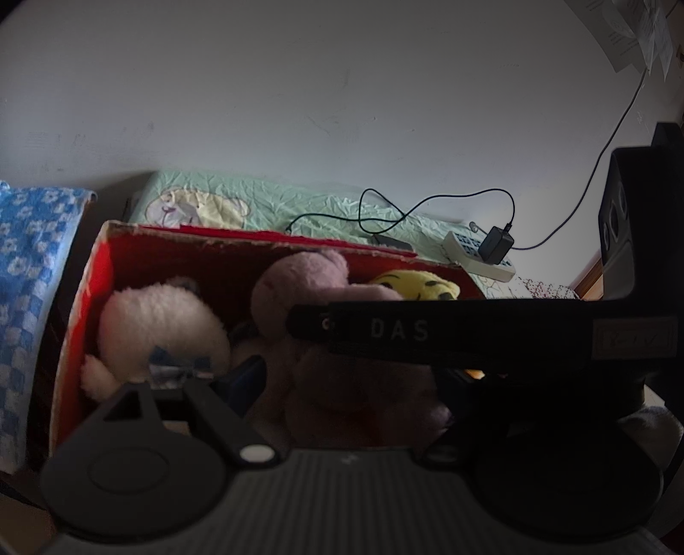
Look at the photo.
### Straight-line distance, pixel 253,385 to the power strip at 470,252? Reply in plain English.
21.7 inches or so.

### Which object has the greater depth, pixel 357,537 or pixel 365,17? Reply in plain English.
I'd go with pixel 365,17.

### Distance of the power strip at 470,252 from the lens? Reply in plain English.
Estimated at 23.2 inches.

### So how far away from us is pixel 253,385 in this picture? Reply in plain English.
Around 4.7 inches.

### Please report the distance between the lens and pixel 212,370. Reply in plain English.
About 6.2 inches from the camera.

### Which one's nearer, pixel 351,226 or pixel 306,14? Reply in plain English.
pixel 306,14

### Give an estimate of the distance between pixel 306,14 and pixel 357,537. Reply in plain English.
Roughly 21.7 inches.

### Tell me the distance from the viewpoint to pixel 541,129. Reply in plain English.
The depth is 24.3 inches.

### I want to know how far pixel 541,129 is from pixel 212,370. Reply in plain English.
It comes to 32.7 inches.

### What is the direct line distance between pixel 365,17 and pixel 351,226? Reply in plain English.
They're about 14.4 inches apart.

